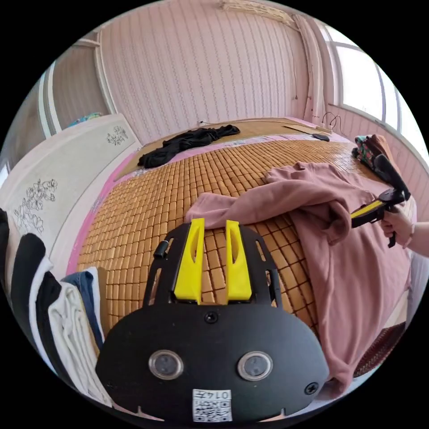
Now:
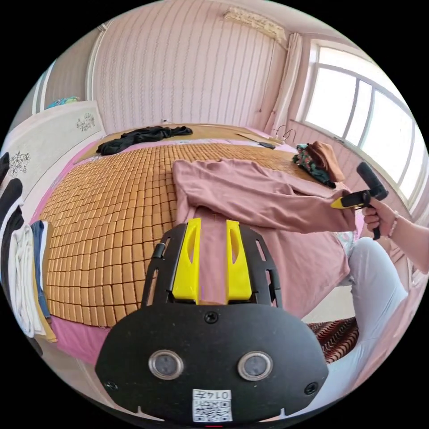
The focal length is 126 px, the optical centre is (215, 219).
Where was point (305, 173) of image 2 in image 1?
[368, 169]
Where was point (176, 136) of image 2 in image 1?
[224, 136]
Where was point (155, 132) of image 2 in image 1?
[201, 136]
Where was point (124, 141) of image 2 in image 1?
[170, 149]
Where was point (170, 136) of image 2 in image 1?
[218, 138]
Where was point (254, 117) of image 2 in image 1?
[291, 105]
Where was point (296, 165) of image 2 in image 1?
[358, 161]
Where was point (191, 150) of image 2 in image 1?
[254, 153]
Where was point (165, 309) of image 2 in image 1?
on the gripper
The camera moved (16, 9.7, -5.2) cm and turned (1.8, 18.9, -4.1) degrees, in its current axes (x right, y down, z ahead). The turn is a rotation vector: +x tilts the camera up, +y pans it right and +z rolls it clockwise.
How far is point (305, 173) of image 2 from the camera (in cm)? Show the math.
Same point in image 1: (368, 169)
Lens distortion: too large to triangulate
Depth by eye ≈ 70.7 cm
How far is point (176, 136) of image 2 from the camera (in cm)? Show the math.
Same point in image 1: (224, 136)
Lens distortion: too large to triangulate
Depth by eye ≈ 88.4 cm
